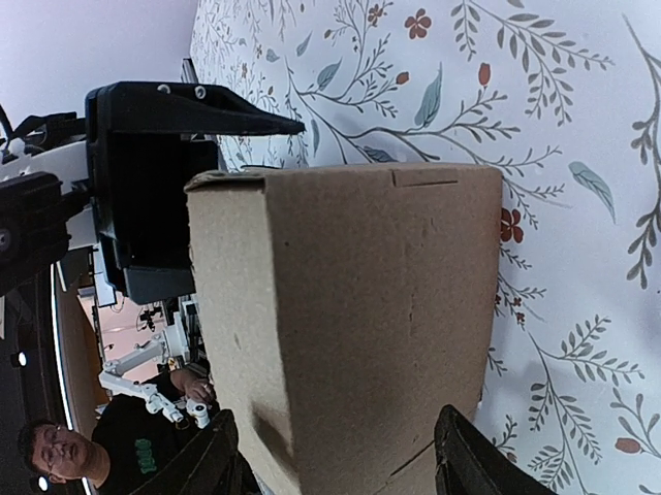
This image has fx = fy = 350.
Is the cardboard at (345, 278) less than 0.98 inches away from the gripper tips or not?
no

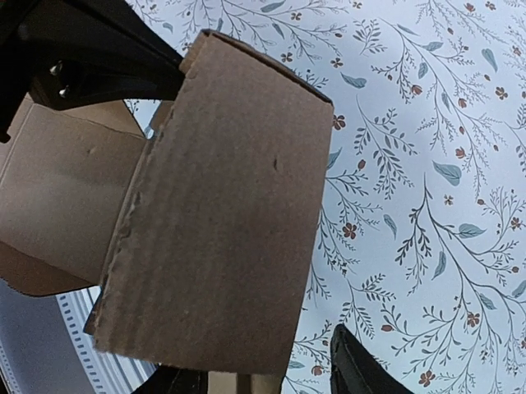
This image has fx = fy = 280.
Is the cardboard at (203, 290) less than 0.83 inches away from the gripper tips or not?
no

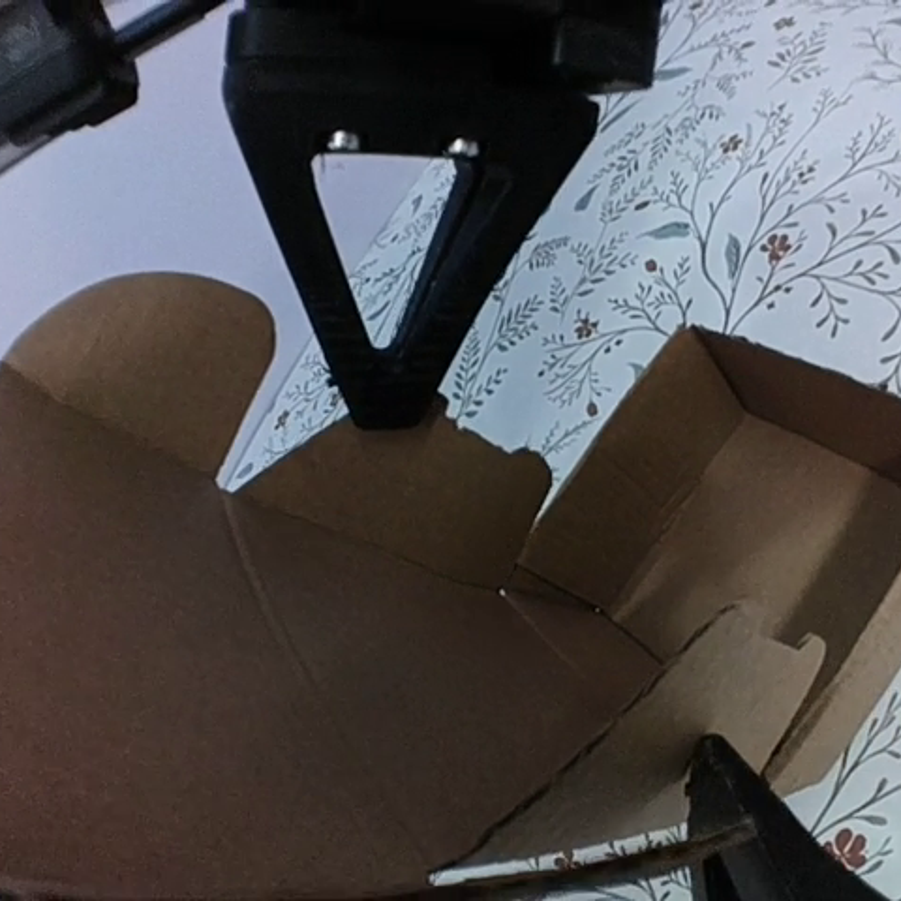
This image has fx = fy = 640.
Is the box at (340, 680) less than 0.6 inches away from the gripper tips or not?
no

